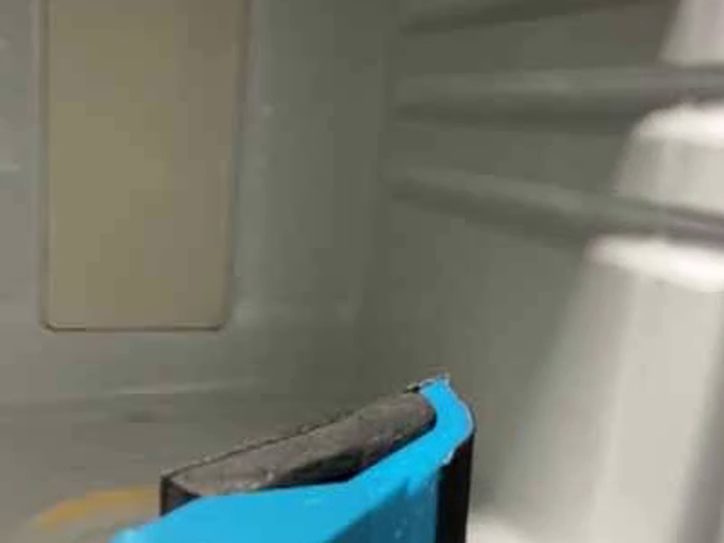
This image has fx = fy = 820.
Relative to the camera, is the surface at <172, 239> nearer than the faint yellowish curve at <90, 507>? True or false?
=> False
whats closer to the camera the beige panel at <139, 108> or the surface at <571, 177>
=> surface at <571, 177>
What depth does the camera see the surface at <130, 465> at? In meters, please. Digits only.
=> 0.402
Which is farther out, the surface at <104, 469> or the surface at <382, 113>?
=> surface at <382, 113>
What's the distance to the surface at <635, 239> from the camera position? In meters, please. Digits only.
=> 0.297
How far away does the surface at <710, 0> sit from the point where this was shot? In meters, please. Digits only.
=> 0.267
